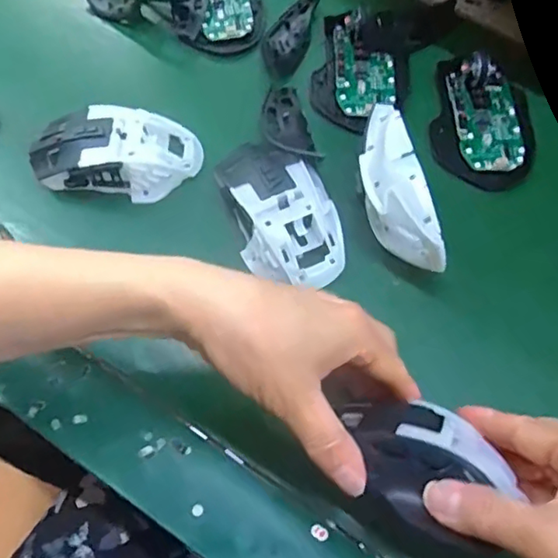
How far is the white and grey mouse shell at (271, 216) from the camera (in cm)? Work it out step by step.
Edge pixels: (260, 143), (305, 286)
True size ≈ 9.9 cm
Apparent size = √((305 - 260)² + (286 - 143)²) = 150 px
Focal length ≈ 580 px
Depth = focal length · true size / apparent size = 580 · 9.9 / 150 = 38.3 cm
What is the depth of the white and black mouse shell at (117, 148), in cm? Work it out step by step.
Edge pixels: (34, 141), (202, 166)
True size ≈ 11.9 cm
Apparent size = √((202 - 34)² + (166 - 141)²) = 170 px
Depth = focal length · true size / apparent size = 580 · 11.9 / 170 = 40.6 cm
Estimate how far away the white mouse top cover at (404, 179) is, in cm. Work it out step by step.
Edge pixels: (376, 104), (429, 271)
True size ≈ 11.0 cm
Apparent size = √((429 - 376)² + (271 - 104)²) = 175 px
Depth = focal length · true size / apparent size = 580 · 11.0 / 175 = 36.5 cm
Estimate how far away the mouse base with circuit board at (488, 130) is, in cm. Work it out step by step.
Edge pixels: (482, 51), (482, 190)
True size ≈ 10.1 cm
Apparent size = 190 - 51 = 139 px
Depth = focal length · true size / apparent size = 580 · 10.1 / 139 = 42.1 cm
